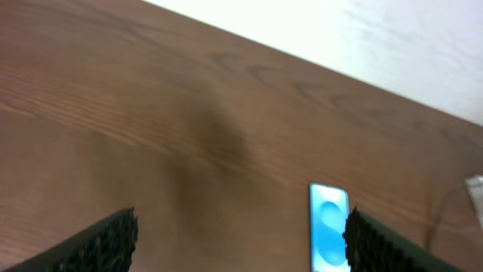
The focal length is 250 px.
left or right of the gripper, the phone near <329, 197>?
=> right
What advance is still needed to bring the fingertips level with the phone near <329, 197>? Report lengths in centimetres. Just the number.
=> 27.2
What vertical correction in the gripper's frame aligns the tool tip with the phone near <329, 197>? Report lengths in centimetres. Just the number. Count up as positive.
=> -21.7
